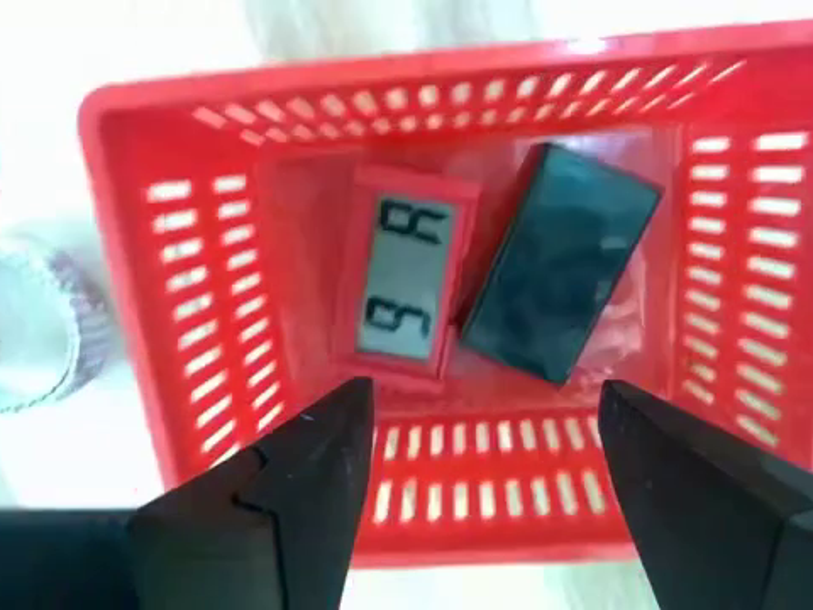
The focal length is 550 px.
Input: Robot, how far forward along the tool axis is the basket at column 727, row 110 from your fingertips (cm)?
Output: 4.5 cm
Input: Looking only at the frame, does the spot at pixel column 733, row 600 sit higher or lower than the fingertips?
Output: Lower
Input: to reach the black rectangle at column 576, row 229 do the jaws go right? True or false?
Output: True
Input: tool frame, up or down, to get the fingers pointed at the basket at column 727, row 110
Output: Up
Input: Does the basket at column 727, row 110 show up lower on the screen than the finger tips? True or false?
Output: False
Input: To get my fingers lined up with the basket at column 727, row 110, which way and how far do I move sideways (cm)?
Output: Right by 5.9 cm
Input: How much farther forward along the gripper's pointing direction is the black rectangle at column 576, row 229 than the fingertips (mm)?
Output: 49 mm
